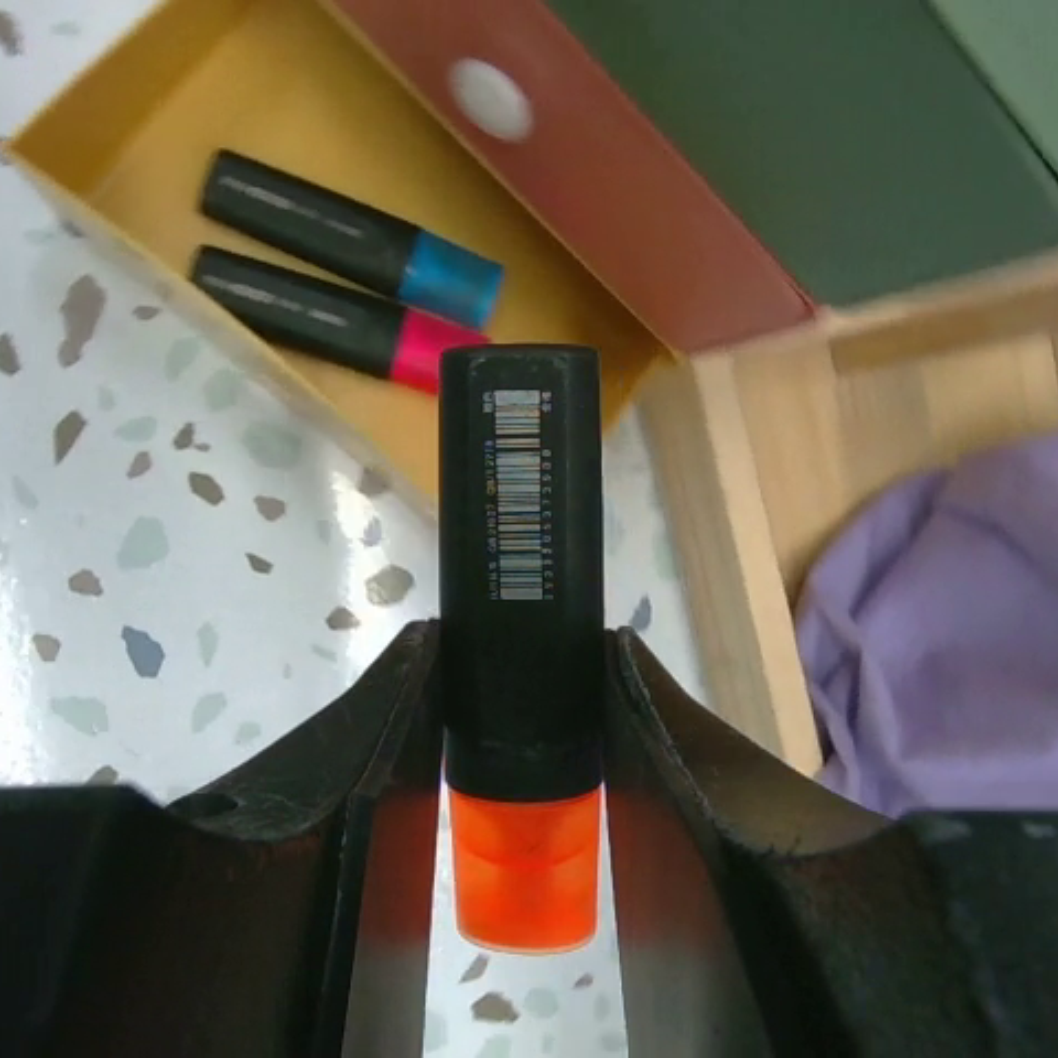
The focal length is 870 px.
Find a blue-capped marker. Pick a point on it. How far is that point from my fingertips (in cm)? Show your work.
Where the fingertips would meet: at (522, 646), depth ≈ 14.9 cm
Blue-capped marker: at (309, 221), depth ≈ 29.2 cm
Forward = object depth − fingertip depth = 29.2 − 14.9 = 14.3 cm
Right of the fingertips ≈ -7.4 cm
Down from the fingertips ≈ -12.7 cm
Distance = √(forward² + right² + down²) = √(14.3² + (-7.4)² + (-12.7)²) = 20.5 cm
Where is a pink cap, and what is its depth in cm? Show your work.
Position in the image: (422, 340)
Edges: (425, 391), (448, 322)
Apparent span = √((448 − 425)² + (391 − 322)²) = 73 px
Actual span ≈ 2.6 cm
Depth = focal length × actual span ÷ apparent span = 870 × 2.6 ÷ 73 = 31.0 cm
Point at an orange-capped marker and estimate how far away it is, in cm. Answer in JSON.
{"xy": [521, 406], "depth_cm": 12.4}
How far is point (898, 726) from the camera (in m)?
0.321
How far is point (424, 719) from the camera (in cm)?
10.0
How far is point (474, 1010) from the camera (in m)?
0.345
